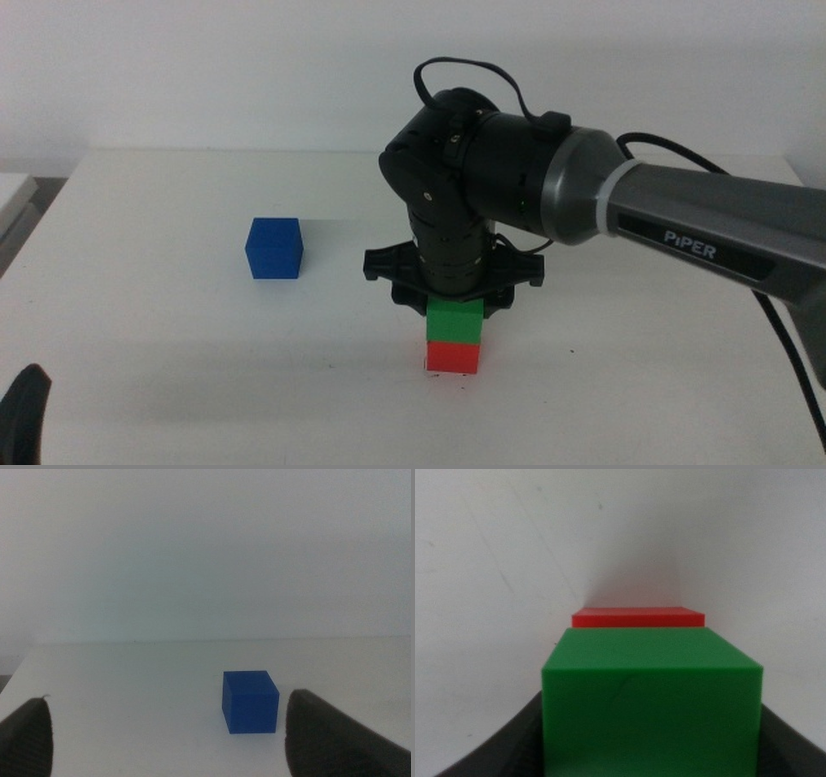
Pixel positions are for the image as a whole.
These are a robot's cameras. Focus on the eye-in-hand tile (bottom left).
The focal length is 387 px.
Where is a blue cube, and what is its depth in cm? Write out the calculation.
Position in the image: (251, 702)
Edges: (250, 671), (250, 732)
Size in the image = 732 - 671 = 61 px
Actual size: about 6.9 cm
Depth = focal length * actual size / size in the image = 387 * 6.9 / 61 = 43.8 cm
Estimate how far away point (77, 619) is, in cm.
64.5
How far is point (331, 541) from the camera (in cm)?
59.7
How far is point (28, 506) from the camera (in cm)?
57.8
